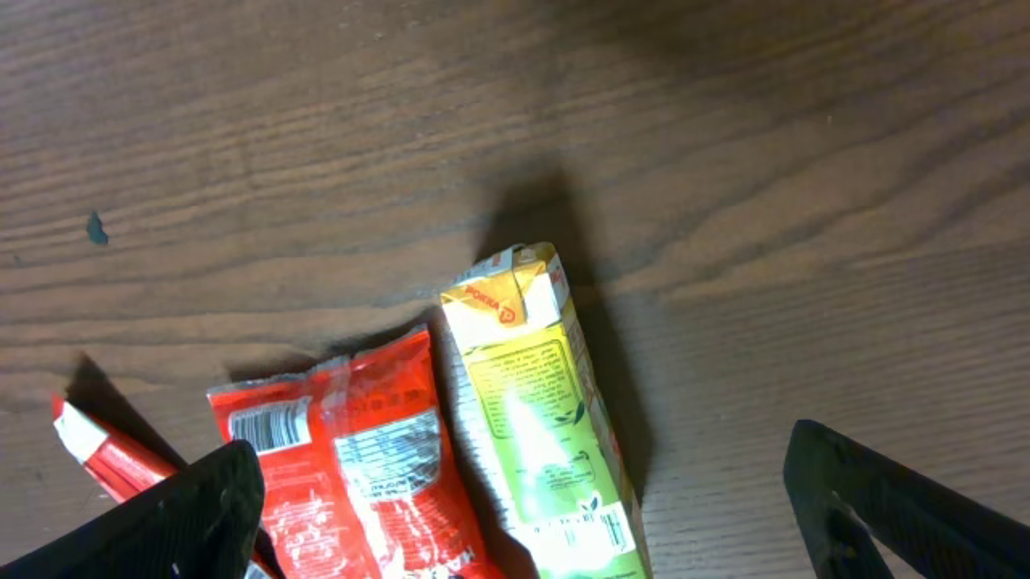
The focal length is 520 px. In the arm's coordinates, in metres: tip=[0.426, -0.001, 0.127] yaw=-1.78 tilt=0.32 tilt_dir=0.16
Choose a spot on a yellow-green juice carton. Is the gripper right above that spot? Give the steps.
Yellow-green juice carton: pixel (509, 311)
Where the gripper would land: (539, 362)
Error right in the picture ≈ -0.010 m
Error up in the picture ≈ 0.017 m
Picture right, in the arm's axes = (cos(yaw), sin(yaw)) = (cos(-1.78), sin(-1.78)) = (-0.208, -0.978)
Picture up, in the arm's axes = (-sin(yaw), cos(yaw)) = (0.978, -0.208)
Move = error right · picture right + error up · picture up = -0.010 · (-0.208, -0.978) + 0.017 · (0.978, -0.208) = (0.019, 0.006) m
New position = tip + move = (0.426, -0.001) + (0.019, 0.006) = (0.445, 0.005) m
Distance to move = √(0.019² + 0.006²) = 0.01992 m
Lined up (within 0.02 m)? 0.01992 < 0.02, so yes
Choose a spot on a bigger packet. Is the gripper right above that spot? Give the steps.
Bigger packet: pixel (366, 515)
Where the gripper would land: (539, 362)
Error right in the picture ≈ -0.073 m
Error up in the picture ≈ -0.076 m
Picture right, in the arm's axes = (cos(yaw), sin(yaw)) = (cos(-1.78), sin(-1.78)) = (-0.208, -0.978)
Picture up, in the arm's axes = (-sin(yaw), cos(yaw)) = (0.978, -0.208)
Move = error right · picture right + error up · picture up = -0.073 · (-0.208, -0.978) + (-0.076) · (0.978, -0.208) = (-0.059, 0.087) m
New position = tip + move = (0.426, -0.001) + (-0.059, 0.087) = (0.367, 0.086) m
Distance to move = √((-0.059)² + 0.087²) = 0.105 m
Lined up (within 0.02 m)? 0.105 ≥ 0.02, so no
